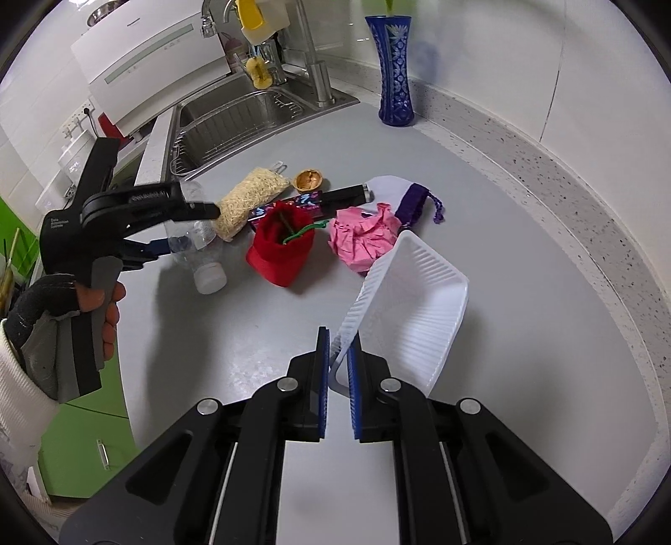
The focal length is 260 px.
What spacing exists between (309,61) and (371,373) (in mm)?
485

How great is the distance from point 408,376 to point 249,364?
132 millimetres

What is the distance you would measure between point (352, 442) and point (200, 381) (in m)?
0.144

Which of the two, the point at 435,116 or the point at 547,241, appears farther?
the point at 435,116

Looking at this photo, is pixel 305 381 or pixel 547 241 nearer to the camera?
pixel 305 381

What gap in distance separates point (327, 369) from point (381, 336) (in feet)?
0.225

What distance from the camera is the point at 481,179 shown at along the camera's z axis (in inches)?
10.25

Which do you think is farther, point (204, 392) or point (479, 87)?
point (479, 87)

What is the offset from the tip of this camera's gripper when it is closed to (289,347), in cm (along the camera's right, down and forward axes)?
(-3.9, 2.5, 7.4)

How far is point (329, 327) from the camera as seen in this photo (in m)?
0.207

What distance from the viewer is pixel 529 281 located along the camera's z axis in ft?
0.627

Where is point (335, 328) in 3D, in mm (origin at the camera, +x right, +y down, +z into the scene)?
(0, 45, 206)

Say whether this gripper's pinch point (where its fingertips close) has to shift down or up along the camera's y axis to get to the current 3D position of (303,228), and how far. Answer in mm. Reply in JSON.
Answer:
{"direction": "up", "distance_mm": 73}

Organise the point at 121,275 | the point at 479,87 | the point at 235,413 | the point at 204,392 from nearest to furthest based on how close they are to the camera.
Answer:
the point at 235,413 < the point at 204,392 < the point at 479,87 < the point at 121,275

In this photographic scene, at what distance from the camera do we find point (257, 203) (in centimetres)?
27.3

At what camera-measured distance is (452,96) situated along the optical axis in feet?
0.876

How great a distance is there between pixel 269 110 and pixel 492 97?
1.836ft

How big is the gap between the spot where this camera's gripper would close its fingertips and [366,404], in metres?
0.057

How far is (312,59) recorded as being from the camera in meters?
0.340

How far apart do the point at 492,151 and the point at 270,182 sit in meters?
0.285

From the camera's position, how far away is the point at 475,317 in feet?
0.616

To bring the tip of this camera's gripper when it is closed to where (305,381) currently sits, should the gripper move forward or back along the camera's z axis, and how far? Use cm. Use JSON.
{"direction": "back", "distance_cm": 4.6}

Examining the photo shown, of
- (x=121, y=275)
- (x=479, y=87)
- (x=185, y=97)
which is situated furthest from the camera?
(x=185, y=97)

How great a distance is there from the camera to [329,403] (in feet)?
0.579

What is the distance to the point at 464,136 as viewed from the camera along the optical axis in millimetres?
294

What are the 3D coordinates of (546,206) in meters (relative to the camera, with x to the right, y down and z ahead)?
(0.251, -0.077, 0.223)

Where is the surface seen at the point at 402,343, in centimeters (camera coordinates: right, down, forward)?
(4.0, 4.3, 14.7)
